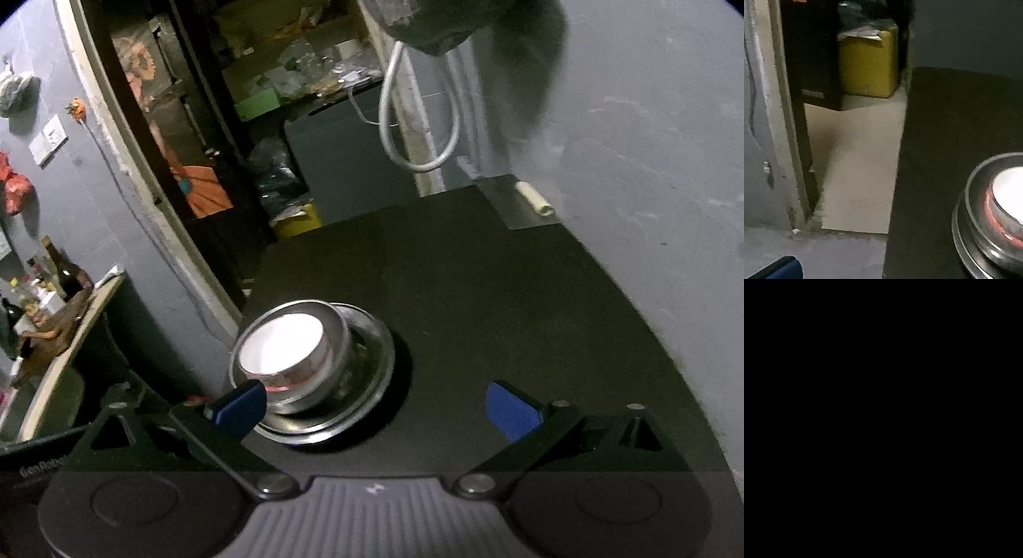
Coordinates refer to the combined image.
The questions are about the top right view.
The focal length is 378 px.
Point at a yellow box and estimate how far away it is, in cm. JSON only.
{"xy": [869, 64], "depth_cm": 174.5}
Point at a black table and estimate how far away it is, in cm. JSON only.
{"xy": [1020, 124], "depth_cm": 49.7}
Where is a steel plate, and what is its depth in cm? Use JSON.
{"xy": [979, 278], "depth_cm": 28.2}
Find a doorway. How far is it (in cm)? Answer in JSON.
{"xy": [899, 23], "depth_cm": 170.1}
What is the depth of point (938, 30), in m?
1.19
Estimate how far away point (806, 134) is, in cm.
116.8
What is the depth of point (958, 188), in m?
0.40
